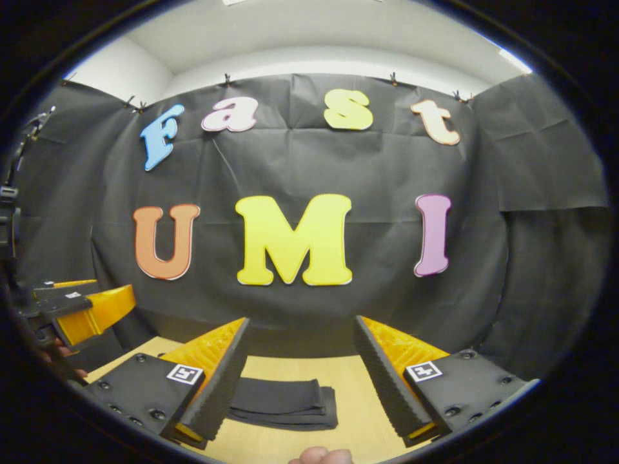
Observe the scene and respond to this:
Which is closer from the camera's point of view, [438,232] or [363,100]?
[438,232]

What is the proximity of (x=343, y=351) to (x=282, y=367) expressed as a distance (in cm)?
23.1

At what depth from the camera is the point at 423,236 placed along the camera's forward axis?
2.103 ft

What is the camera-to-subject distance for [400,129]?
0.714m

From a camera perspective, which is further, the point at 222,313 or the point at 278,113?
the point at 278,113

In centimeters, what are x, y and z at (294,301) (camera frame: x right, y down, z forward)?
(-4.4, 24.3, 61.2)

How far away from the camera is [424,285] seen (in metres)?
0.639

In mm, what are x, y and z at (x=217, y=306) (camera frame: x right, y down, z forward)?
(-306, 282, 609)

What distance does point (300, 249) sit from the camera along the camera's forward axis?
2.058ft

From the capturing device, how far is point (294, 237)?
24.83 inches

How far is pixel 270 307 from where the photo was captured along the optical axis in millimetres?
608

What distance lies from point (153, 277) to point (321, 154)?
30.95 inches

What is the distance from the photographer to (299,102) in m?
0.693

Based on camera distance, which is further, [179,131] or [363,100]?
[363,100]

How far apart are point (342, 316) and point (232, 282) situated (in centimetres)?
37.4

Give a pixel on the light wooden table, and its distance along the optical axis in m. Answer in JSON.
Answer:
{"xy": [351, 386], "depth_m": 0.468}

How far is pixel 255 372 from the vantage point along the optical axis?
53.8 cm

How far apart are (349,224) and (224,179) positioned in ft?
1.464
